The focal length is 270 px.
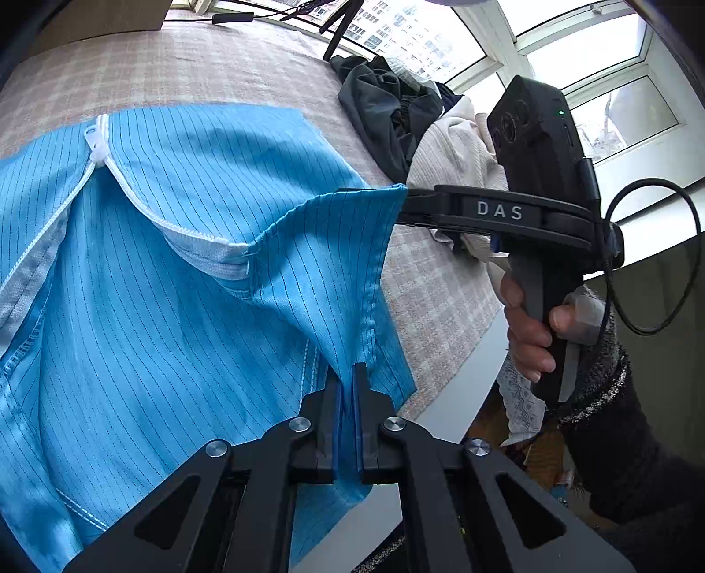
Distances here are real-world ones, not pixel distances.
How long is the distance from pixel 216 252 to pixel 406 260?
232 mm

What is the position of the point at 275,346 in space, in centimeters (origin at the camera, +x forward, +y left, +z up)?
(15.0, 4.1, -2.8)

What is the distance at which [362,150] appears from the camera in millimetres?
327

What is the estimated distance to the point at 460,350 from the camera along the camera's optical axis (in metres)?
0.336

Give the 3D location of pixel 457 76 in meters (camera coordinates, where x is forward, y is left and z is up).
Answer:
(0.706, -0.414, 0.832)

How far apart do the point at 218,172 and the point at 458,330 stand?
330 mm

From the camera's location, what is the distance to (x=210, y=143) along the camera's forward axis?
0.151m

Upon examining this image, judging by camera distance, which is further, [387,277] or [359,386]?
[387,277]

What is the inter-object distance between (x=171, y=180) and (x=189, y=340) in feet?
0.318

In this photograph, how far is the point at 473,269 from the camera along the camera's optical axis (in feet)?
1.449

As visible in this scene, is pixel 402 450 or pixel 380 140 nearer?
pixel 402 450

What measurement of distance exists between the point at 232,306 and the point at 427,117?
394 mm

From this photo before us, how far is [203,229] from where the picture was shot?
131 millimetres

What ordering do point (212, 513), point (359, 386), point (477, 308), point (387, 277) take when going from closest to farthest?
point (212, 513) < point (359, 386) < point (387, 277) < point (477, 308)

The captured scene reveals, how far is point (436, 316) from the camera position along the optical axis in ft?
1.047

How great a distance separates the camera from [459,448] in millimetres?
70

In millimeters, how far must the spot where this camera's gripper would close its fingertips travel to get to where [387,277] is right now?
164

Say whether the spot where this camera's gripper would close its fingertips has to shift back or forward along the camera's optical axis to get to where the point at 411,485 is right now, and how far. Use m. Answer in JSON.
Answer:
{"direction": "back", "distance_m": 0.078}

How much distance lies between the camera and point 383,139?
321 mm

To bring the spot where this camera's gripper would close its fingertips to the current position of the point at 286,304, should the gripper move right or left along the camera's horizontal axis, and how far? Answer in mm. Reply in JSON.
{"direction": "left", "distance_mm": 28}

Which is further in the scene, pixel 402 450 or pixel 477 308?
pixel 477 308

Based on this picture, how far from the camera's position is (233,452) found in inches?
2.60

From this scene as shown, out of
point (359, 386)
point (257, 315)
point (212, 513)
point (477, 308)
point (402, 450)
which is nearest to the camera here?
point (212, 513)

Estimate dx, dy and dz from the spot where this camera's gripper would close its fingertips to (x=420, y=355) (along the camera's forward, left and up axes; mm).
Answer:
(147, -77, -26)

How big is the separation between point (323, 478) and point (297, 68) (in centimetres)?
48.5

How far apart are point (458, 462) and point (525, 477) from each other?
2.2 centimetres

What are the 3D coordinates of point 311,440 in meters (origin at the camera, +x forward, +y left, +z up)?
(0.076, 0.011, -0.045)
